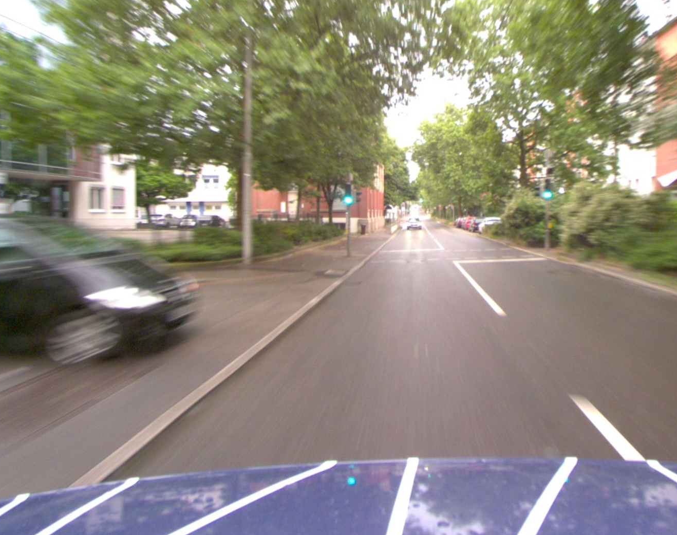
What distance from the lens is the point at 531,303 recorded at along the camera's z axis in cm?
843

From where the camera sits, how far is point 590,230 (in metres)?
13.0

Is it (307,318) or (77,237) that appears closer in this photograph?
(77,237)

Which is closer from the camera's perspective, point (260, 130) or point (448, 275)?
point (448, 275)

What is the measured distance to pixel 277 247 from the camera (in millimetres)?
19077

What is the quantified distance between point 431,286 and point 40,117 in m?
13.5

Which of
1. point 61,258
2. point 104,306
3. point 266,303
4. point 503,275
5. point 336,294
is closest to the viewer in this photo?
point 104,306

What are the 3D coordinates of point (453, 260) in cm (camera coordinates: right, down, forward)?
(441, -25, 1716)

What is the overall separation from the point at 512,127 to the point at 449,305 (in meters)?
22.0

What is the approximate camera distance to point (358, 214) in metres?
43.1

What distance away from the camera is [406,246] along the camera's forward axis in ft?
86.0

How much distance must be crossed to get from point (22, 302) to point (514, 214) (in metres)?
21.3

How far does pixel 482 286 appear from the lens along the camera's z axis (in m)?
10.8

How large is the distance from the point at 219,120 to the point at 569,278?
10.7m

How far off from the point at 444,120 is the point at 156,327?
66.2 meters

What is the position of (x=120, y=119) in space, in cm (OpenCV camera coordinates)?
(-579, -408, 1361)

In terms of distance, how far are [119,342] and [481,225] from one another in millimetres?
36777

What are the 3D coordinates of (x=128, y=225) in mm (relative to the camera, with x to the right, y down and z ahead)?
(-14395, -3135, 35885)

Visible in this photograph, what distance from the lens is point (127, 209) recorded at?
35.7 m

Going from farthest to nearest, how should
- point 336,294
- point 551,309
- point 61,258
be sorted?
1. point 336,294
2. point 551,309
3. point 61,258

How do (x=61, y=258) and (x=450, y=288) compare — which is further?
(x=450, y=288)

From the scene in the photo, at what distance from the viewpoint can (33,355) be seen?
5427 mm

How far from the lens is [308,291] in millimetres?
11286
